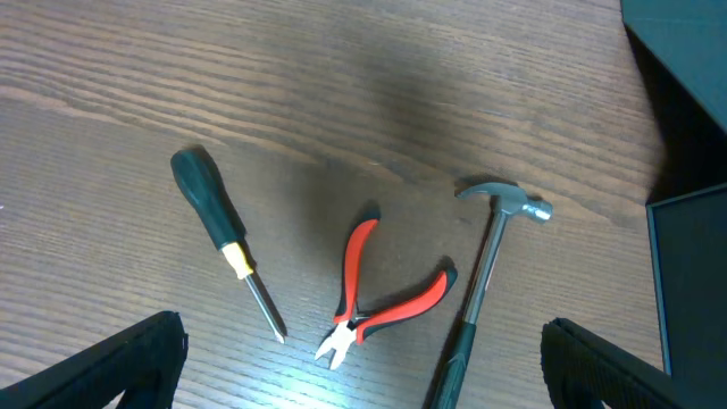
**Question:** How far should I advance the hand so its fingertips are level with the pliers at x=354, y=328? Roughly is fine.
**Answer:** 4 inches from the fingertips.

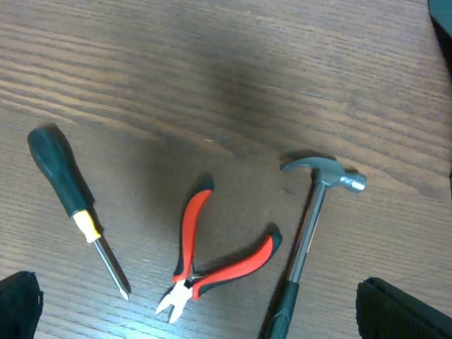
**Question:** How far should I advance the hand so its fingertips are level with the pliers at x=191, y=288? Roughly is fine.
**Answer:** 4 inches from the fingertips.

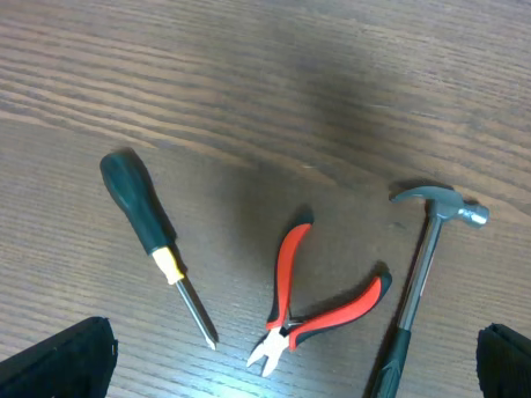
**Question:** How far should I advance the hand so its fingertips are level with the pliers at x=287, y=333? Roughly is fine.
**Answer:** 5 inches from the fingertips.

